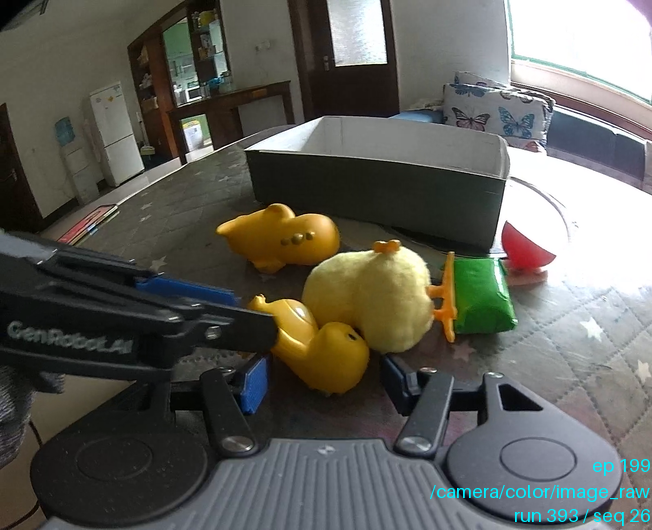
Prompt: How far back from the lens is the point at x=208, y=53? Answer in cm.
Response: 249.6 centimetres.

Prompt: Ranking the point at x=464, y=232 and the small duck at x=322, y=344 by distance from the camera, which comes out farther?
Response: The point at x=464, y=232.

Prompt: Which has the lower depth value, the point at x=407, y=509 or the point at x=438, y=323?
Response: The point at x=407, y=509.

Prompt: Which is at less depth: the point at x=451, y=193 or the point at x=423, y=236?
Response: The point at x=451, y=193.

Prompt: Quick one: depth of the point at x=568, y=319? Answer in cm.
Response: 17.3 centimetres.

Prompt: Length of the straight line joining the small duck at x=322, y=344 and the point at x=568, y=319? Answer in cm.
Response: 19.0 centimetres.

